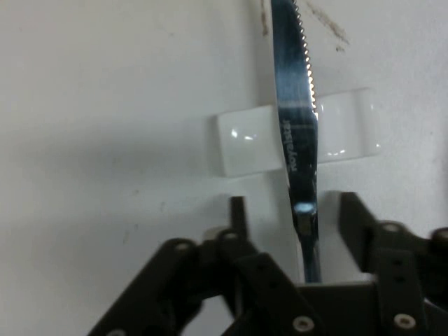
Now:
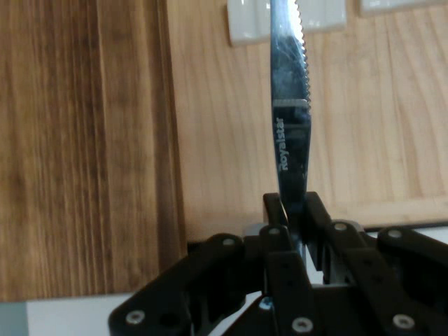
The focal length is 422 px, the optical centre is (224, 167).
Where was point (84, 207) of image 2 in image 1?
out of view
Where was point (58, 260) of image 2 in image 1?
out of view
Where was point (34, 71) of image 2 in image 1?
out of view
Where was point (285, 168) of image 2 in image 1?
moved
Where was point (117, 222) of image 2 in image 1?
out of view
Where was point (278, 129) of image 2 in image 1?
moved
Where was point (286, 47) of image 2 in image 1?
moved
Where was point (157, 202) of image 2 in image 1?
out of view
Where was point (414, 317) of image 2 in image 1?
on the gripper
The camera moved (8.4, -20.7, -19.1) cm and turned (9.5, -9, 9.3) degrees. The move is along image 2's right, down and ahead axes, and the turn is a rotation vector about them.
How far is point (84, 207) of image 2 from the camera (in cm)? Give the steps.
Match in image 1: out of view, so can't triangulate
Depth by eye ≈ 30.1 cm
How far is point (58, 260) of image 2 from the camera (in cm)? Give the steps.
Match in image 1: out of view, so can't triangulate
Depth by eye ≈ 30.2 cm
